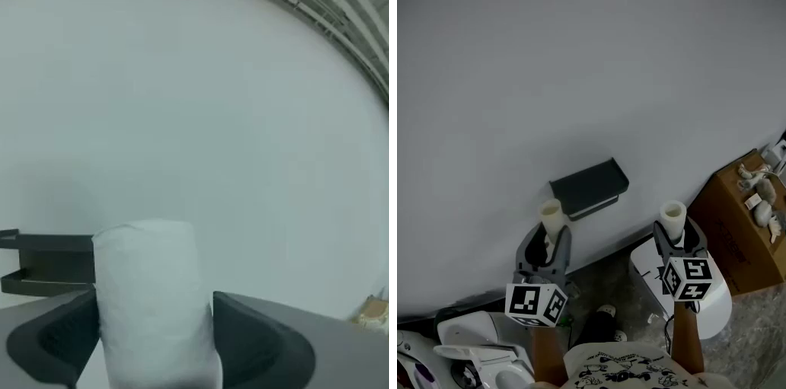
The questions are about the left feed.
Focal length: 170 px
the spot at column 121, row 50 distance from viewpoint: 32.9 centimetres
the spot at column 10, row 276 distance from viewpoint: 14.1 centimetres
the spot at column 193, row 84 distance from viewpoint: 38.4 centimetres
the spot at column 37, row 69 distance from viewpoint: 24.5 centimetres
the spot at column 219, row 145 distance from viewpoint: 38.1 centimetres
